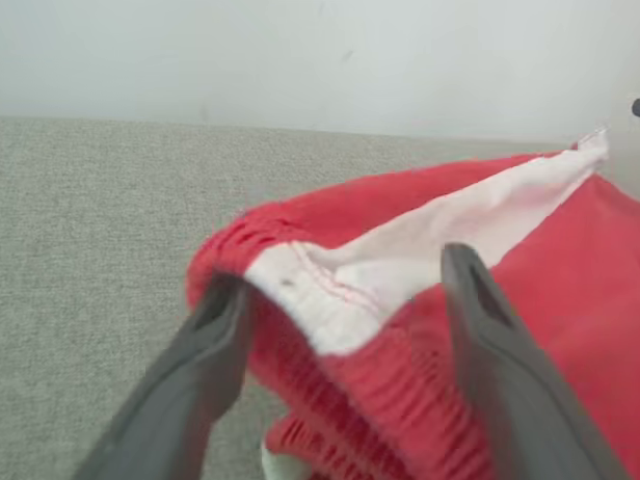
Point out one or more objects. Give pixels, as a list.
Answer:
- elastic waistband (346,338)

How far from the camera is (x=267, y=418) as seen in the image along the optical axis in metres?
0.151

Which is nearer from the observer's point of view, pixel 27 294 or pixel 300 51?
pixel 27 294

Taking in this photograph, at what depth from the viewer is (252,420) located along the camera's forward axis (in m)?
0.149

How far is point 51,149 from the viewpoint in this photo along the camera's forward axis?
23.9 cm

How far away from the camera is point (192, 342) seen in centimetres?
8.2

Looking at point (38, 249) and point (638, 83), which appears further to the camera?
point (638, 83)

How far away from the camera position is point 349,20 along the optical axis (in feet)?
1.434

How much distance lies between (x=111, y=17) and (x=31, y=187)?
0.751ft

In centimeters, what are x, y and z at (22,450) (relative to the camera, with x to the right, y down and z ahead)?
(-7.5, 5.3, 12.8)

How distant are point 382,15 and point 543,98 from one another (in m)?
0.229

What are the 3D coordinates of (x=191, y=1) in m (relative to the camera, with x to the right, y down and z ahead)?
(-0.097, -0.184, 0.392)

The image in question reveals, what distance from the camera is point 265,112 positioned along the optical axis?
0.469 metres

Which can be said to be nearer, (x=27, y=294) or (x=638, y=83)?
(x=27, y=294)

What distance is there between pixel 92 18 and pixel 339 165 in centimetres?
23.6

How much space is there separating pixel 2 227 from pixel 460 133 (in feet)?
1.528

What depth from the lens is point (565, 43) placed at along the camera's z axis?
0.514 meters

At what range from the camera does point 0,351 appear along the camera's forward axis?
14.8 cm
